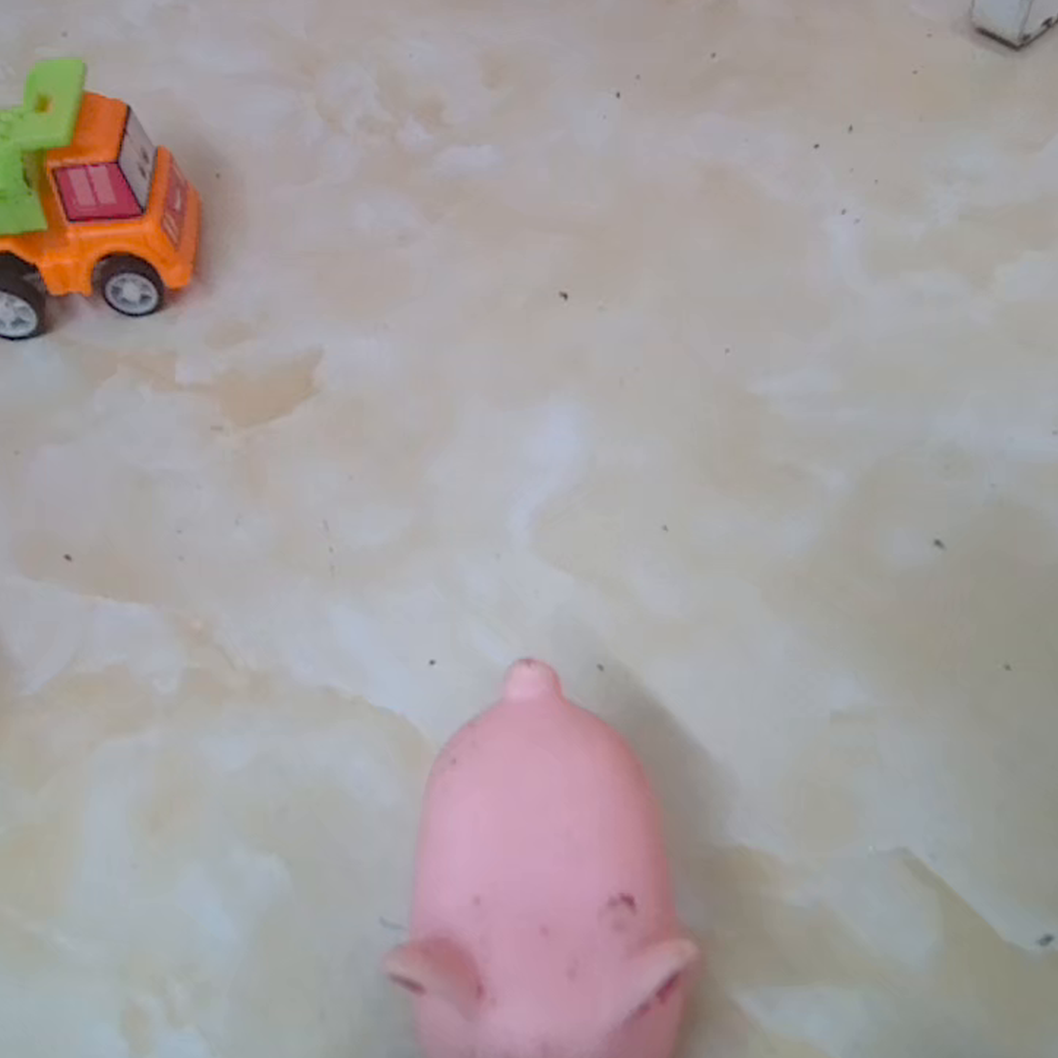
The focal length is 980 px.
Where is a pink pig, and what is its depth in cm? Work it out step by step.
Location: (547, 956)
Edges: (413, 888), (697, 954)
Apparent size = sqrt((697 - 413)^2 + (954 - 888)^2) = 292 px
Actual size ≈ 3.1 cm
Distance = focal length * actual size / apparent size = 980 * 3.1 / 292 = 10.4 cm
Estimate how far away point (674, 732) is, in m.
0.14
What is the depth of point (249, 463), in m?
0.17
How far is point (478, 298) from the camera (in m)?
0.18
